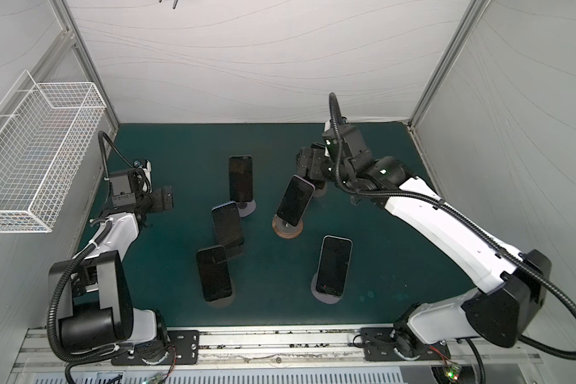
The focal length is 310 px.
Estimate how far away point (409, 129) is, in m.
1.26
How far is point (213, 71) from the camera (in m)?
1.10
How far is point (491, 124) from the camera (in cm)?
88.0
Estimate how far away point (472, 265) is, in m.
0.45
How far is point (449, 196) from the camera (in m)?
1.08
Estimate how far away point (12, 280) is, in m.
0.71
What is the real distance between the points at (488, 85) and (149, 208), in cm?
101.0
